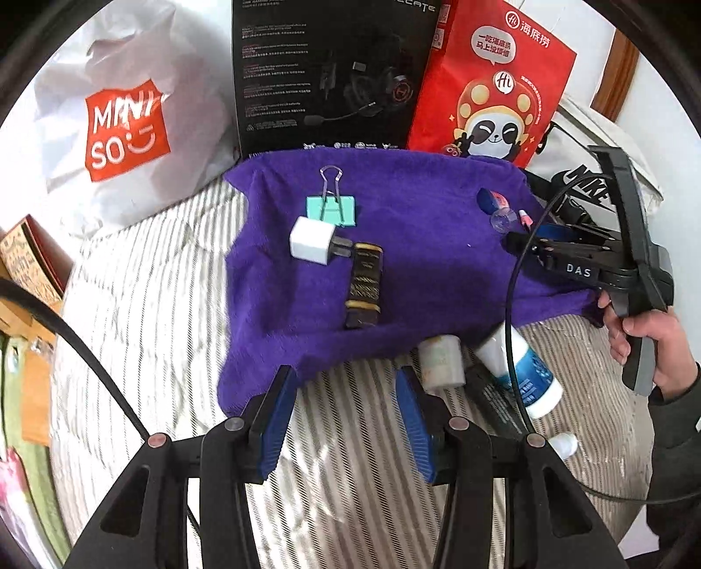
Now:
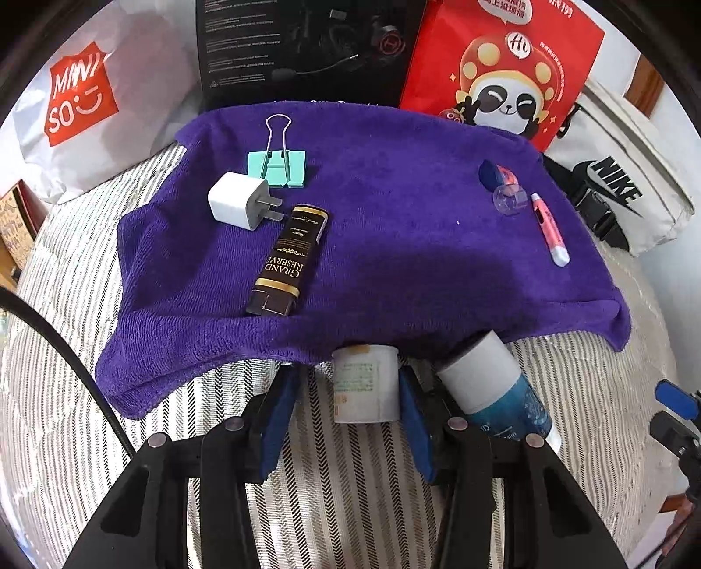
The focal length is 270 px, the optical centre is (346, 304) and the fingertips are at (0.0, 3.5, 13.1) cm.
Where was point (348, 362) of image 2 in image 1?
[429, 349]
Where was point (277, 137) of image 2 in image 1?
[331, 185]
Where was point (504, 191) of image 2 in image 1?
[499, 214]
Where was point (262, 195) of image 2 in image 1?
[333, 237]
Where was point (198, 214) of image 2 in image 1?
[280, 252]
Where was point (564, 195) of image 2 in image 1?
[545, 207]
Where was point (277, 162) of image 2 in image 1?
[332, 206]
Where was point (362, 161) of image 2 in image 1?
[393, 199]
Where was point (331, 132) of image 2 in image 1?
[365, 176]
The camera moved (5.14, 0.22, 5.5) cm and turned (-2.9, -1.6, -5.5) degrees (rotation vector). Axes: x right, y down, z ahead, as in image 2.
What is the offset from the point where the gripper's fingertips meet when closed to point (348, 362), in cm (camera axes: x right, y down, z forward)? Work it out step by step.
Same point in image 1: (429, 349)
Lens distortion: small
Corrected for the turn = (429, 349) rotated by (2.9, 1.6, 5.5) degrees = (433, 344)
Disparity in x = 433 - 348 = 85 px
Pixels from centre = 433 - 346 = 87 px
Depth = (focal length * move right - pixels from centre * move ahead) / disparity = (270 * 5.14 - 87 * 5.5) / 85 = (1387.8 - 478.5) / 85 = 909.3 / 85 = 10.7 cm
Right of the camera = (x - centre x) * depth / focal length = (348 - 346) * 10.7 / 270 = 0.1 cm
Down from the camera = (y - centre y) * depth / focal length = (362 - 304) * 10.7 / 270 = 2.3 cm
Offset = (right, down, depth) - fingertips = (0.1, 2.3, 10.7) - (0.0, 3.5, 13.1) = (0.1, -1.2, -2.4) cm
Is that point where the fingertips would close? maybe
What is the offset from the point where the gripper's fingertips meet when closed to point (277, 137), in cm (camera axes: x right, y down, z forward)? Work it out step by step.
Same point in image 1: (331, 185)
Lens distortion: too large to triangulate
Depth ~ 19.2 cm
Right of the camera ~ -5.9 cm
Down from the camera ~ -14.2 cm
Offset = (right, down, depth) - fingertips = (-5.9, -14.2, 19.2) - (0.0, 3.5, 13.1) = (-5.9, -17.7, 6.1) cm
Is that point where the fingertips would close? no
